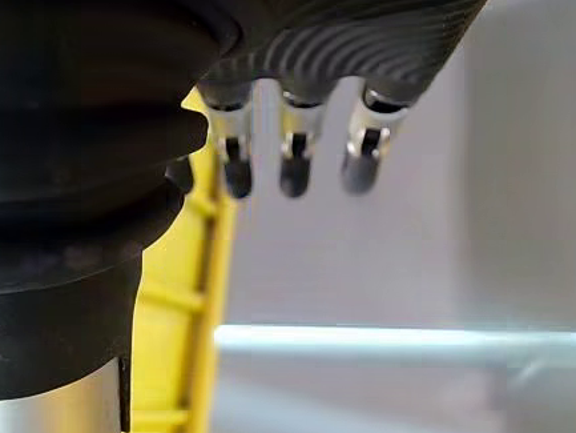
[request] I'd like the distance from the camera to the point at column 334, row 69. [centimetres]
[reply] 11.4 cm.
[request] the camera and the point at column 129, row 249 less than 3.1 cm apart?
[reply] No.
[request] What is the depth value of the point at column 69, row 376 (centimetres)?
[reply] 7.6 cm.
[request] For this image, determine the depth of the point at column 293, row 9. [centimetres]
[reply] 8.4 cm.
